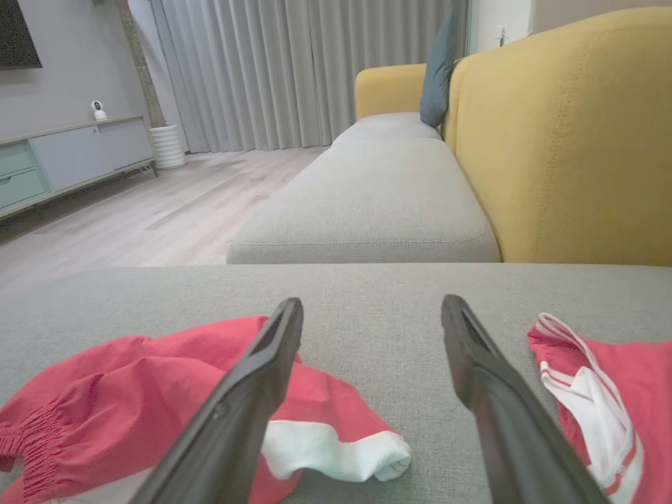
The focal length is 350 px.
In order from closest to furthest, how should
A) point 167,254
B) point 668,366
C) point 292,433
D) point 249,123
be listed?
point 292,433
point 668,366
point 167,254
point 249,123

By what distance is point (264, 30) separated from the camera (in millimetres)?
3516

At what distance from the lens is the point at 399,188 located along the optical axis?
839 mm

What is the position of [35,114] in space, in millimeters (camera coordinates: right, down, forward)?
(-2049, -937, 2525)

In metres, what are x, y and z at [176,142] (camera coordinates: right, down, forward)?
(-1.485, -1.016, 3.430)

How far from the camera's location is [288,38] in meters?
3.51

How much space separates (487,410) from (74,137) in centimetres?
299.8

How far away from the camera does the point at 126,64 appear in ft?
10.82

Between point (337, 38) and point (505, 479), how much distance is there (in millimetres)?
3958

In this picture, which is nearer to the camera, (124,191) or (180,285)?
(180,285)

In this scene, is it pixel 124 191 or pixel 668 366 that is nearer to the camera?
pixel 668 366

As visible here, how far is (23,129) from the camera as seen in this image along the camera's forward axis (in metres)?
2.45

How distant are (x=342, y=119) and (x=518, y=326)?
372.4 centimetres

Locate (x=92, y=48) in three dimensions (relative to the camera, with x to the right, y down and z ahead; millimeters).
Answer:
(-1940, -1624, 2971)

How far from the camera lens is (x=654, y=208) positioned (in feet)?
1.53

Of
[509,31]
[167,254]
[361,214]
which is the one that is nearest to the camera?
[361,214]

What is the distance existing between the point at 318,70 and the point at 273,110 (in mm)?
625

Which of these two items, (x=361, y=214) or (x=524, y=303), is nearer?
(x=524, y=303)

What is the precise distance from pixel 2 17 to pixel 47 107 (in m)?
0.56

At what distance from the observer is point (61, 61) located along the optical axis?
8.894 feet

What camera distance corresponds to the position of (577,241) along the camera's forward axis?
517mm

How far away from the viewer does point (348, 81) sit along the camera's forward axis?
3573 millimetres

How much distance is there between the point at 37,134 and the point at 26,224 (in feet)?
1.84
